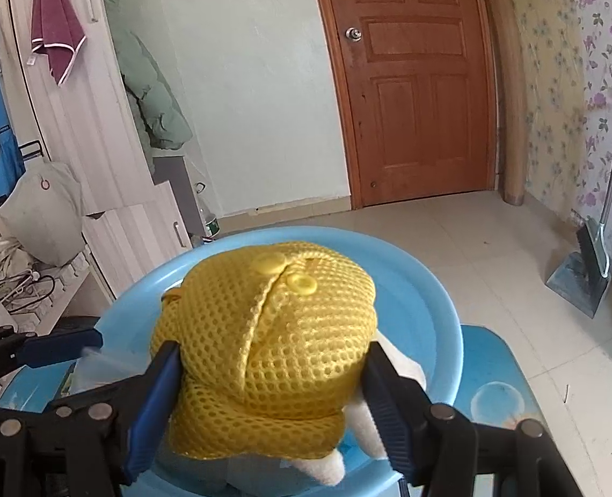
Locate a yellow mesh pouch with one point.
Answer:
(270, 353)

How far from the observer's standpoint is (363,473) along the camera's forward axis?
0.108 m

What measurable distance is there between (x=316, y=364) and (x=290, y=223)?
5.171 ft

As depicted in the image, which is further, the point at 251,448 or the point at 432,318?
the point at 432,318

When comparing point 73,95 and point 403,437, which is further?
point 73,95

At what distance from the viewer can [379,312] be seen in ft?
0.806

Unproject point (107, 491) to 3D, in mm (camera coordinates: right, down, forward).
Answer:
(-37, 48, 42)

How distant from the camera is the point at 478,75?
134.7 cm

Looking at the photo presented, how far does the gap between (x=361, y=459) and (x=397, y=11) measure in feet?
5.363

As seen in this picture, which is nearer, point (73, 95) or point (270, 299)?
point (270, 299)

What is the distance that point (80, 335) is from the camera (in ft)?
0.536

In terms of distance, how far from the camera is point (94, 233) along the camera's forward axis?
0.878 meters

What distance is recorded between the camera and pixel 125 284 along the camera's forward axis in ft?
3.366

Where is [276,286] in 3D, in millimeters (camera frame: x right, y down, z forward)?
(-10, 12, 108)

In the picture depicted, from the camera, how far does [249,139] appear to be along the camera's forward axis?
57.87 inches

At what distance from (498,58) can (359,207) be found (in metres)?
1.124

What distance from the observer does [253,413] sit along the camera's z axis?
0.308 ft

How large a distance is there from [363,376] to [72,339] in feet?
0.559
